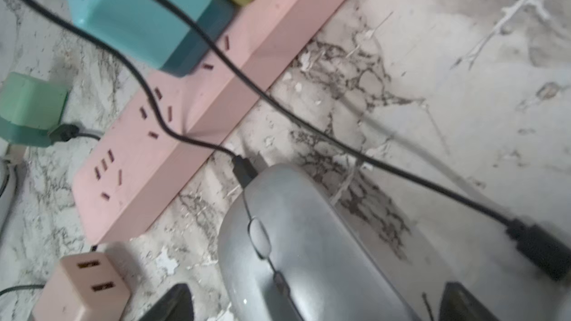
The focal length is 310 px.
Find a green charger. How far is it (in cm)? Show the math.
Pixel: (30, 104)
Edges: (19, 144), (38, 79)
Span in the image = √((38 − 19)² + (144 − 79)²) = 68 px
Actual span ≈ 4.6 cm
Distance = focal length × actual span ÷ span in the image = 310 × 4.6 ÷ 68 = 21.0 cm
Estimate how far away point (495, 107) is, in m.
0.112
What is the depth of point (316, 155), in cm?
13.9
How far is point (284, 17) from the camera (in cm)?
12.6
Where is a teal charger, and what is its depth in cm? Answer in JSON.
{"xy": [112, 9], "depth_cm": 10.5}
